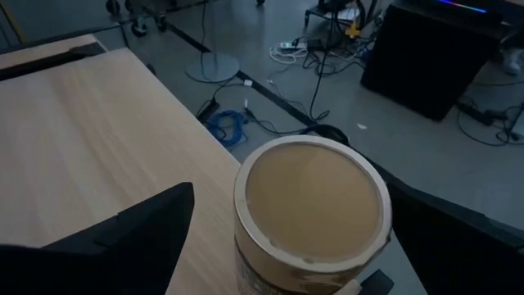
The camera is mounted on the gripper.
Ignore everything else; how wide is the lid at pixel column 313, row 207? Around 5.5 cm, I'd say.
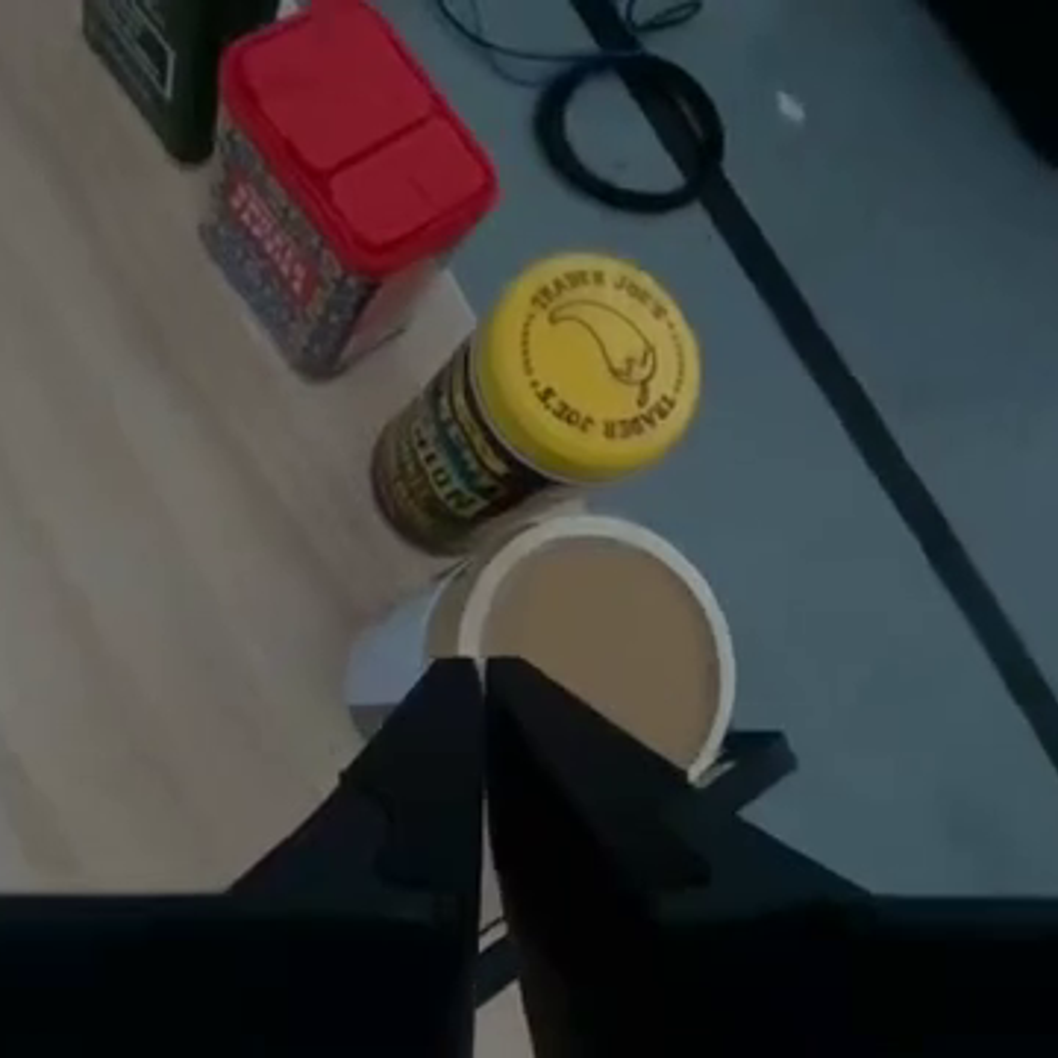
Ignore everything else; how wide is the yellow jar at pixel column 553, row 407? Around 4.3 cm, I'd say.
